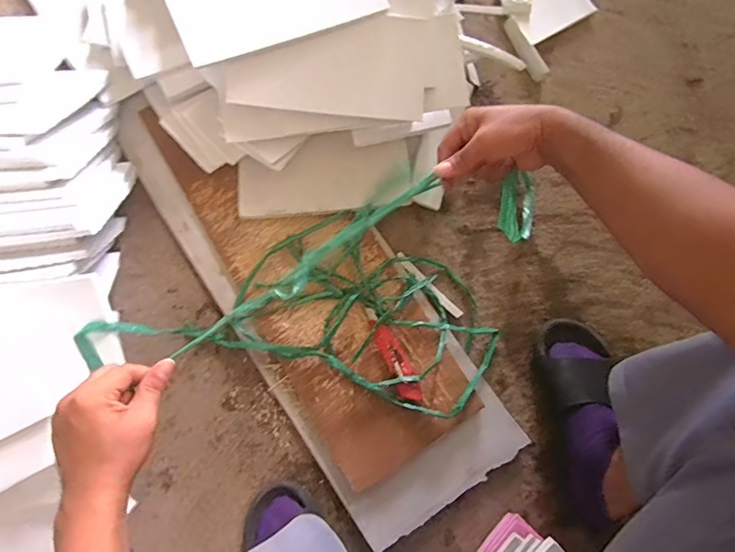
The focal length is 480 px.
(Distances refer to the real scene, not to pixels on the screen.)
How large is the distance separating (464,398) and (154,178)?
1.963ft

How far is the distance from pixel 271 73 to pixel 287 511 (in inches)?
24.15

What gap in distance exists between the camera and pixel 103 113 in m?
0.755

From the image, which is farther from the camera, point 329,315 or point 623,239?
point 329,315

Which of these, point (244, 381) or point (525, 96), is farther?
point (525, 96)

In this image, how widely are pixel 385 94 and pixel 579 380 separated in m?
0.501

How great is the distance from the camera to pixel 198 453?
71.4 centimetres

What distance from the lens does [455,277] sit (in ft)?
2.505

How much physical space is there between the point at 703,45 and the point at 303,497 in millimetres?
986

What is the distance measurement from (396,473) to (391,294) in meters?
0.256

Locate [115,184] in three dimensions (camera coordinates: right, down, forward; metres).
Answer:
(-0.379, -0.137, 0.721)

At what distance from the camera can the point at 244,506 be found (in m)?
0.700

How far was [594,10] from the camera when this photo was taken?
0.847m

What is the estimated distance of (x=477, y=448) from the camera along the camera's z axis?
0.694m

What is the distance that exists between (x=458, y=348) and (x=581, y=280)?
22.6 cm

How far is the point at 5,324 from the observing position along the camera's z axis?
58.8cm

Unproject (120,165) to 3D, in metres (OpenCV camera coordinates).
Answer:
(-0.393, -0.176, 0.763)

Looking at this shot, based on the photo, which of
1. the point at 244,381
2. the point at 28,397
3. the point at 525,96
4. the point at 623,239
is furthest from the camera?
the point at 525,96

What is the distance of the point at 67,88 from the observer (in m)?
0.767

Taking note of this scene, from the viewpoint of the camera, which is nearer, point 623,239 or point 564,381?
point 623,239

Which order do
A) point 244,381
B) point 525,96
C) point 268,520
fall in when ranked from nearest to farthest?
point 268,520 → point 244,381 → point 525,96

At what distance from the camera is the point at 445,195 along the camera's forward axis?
77.8cm

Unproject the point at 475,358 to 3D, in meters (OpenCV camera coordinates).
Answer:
(0.165, 0.125, 0.731)
